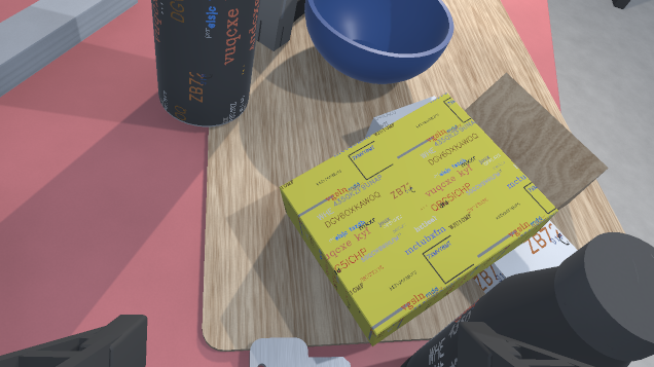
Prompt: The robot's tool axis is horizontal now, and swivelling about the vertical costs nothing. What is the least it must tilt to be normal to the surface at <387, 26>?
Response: 46°

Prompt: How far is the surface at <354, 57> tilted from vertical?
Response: 6°

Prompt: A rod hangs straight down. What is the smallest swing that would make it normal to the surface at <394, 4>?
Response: 66°

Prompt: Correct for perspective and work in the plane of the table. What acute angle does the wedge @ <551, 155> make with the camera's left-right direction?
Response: 56°

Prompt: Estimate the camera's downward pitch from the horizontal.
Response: 53°

